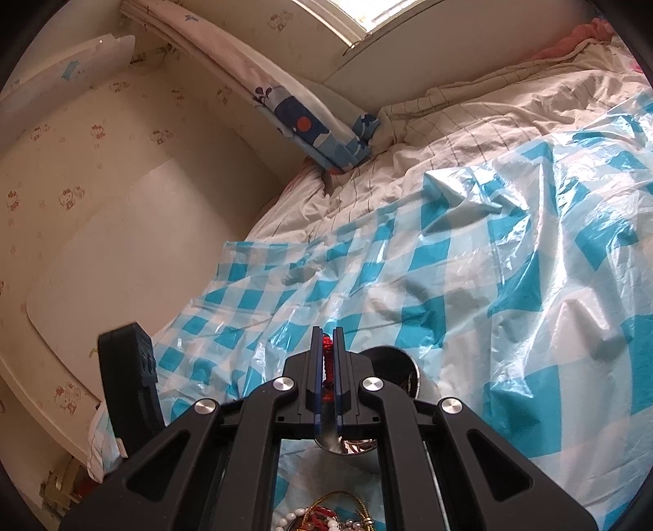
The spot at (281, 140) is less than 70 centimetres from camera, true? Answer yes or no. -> No.
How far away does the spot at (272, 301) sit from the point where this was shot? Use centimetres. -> 56.1 centimetres.
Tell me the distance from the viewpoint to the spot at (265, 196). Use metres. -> 1.198 metres.
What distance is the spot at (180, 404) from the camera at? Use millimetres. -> 376 millimetres.
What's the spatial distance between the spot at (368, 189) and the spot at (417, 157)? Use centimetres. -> 16.8 centimetres.
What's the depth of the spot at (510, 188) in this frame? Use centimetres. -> 25.9 centimetres.
